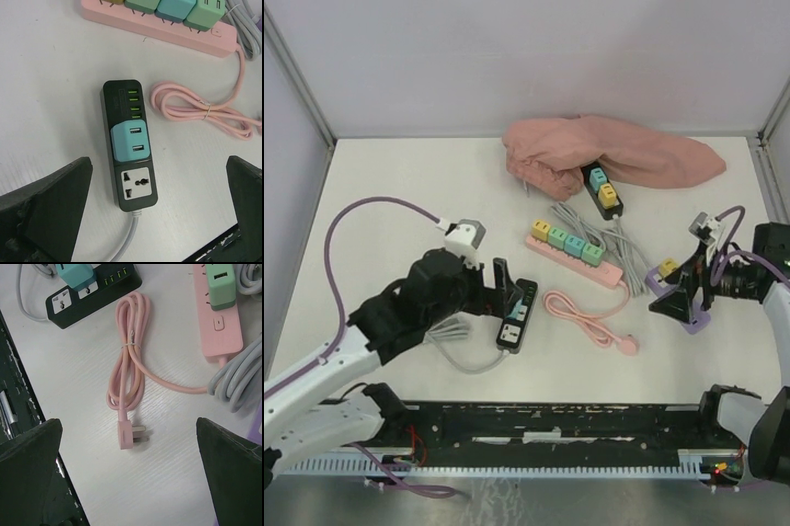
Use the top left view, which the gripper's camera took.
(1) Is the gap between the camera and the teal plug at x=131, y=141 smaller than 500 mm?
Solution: yep
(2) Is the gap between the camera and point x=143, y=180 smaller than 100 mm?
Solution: nope
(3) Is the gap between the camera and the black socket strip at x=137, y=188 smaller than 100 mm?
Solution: nope
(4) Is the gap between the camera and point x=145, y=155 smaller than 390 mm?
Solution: yep
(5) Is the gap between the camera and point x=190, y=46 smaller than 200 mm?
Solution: nope
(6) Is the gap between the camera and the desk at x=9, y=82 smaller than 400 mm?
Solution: yep
